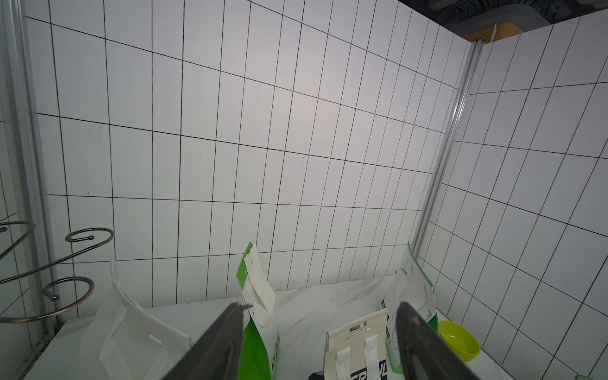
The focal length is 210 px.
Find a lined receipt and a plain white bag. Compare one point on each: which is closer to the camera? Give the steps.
Lined receipt: pixel (260, 284), depth ~ 46.7 cm
Plain white bag: pixel (131, 347), depth ~ 31.7 cm
Depths: 31.7 < 46.7
Answer: plain white bag
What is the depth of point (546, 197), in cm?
61.4
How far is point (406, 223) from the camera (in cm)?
94.3
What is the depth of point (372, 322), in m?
0.356
